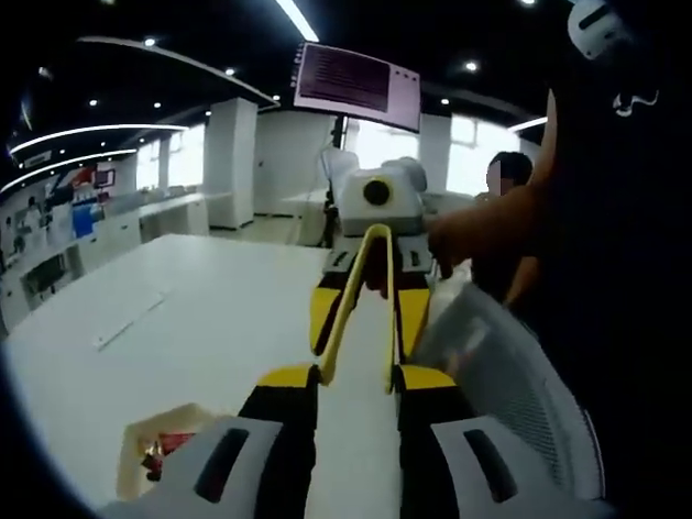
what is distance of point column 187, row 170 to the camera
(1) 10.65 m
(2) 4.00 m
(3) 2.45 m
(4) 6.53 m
2
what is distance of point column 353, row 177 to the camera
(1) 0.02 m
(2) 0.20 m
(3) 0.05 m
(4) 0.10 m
2
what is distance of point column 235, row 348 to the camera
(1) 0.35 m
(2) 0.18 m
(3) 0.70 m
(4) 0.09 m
1
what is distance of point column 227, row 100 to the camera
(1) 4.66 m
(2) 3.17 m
2
